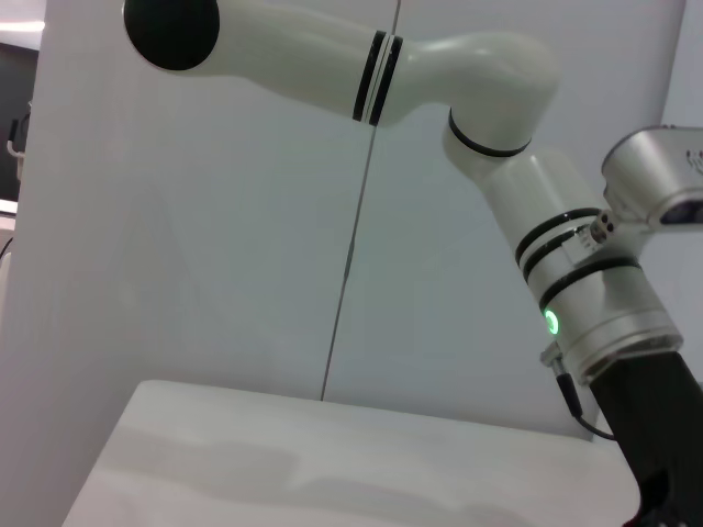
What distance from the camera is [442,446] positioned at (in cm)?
74.3

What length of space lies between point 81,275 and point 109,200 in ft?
0.288

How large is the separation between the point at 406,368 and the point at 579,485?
0.234 meters

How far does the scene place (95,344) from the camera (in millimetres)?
750

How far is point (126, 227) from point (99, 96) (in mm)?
143

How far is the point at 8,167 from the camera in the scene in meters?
3.292

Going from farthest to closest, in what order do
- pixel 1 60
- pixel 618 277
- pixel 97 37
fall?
pixel 1 60, pixel 97 37, pixel 618 277

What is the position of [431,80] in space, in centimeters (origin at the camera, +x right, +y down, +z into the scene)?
(4.7, -12.0, 43.3)

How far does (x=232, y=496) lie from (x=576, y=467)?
424mm

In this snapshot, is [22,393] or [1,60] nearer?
[22,393]

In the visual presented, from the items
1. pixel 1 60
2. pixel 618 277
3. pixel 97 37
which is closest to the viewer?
pixel 618 277

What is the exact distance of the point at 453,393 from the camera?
84.3cm

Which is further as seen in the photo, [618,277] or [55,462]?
[55,462]

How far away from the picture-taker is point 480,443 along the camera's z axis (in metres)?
0.781

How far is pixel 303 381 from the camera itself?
0.804 m

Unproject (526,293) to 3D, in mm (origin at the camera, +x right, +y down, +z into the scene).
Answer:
(212, 36, 842)

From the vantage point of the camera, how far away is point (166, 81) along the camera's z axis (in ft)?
2.385

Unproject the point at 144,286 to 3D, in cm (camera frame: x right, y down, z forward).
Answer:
(-24.1, 2.3, 75.2)

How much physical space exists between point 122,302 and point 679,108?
691mm

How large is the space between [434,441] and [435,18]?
1.603 feet

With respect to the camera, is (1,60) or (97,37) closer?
(97,37)

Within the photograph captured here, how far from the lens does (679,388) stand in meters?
0.391

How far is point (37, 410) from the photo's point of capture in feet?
2.450
